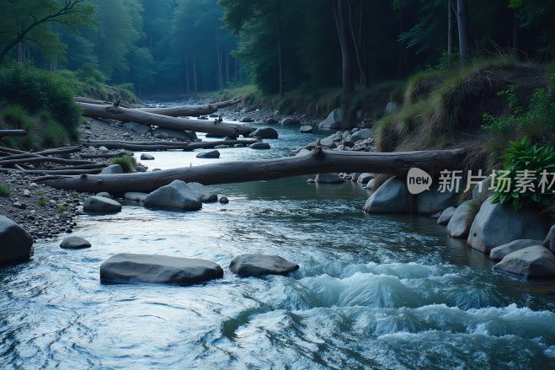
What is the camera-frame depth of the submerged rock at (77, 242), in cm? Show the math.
Opposite edges: (59, 244), (91, 244)
Actual size across the view ≈ 41.3 cm
Size in pixels = 91 - 59 = 32 px
Focal length ≈ 590 px
Distance from the camera = focal length · actual size / size in pixels = 590 · 41.3 / 32 = 761.5 cm
